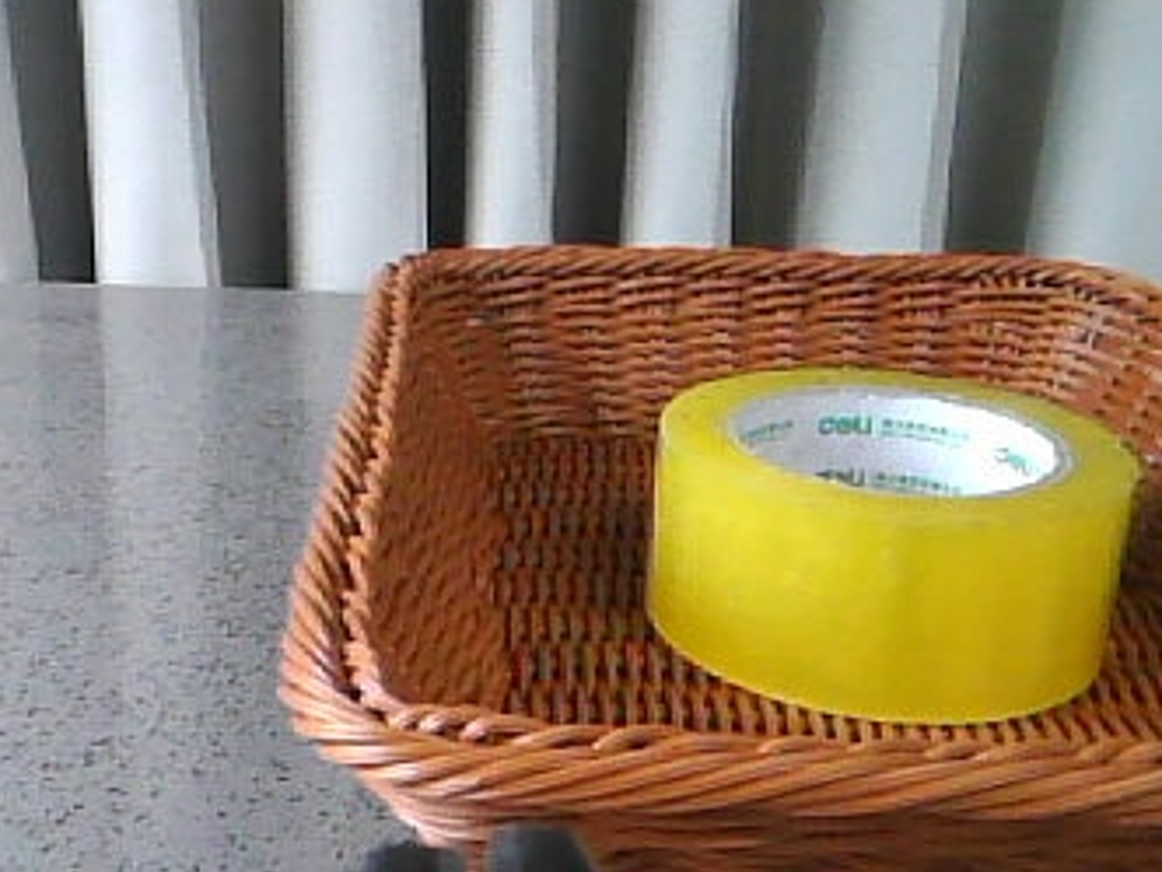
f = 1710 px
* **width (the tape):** 104 mm
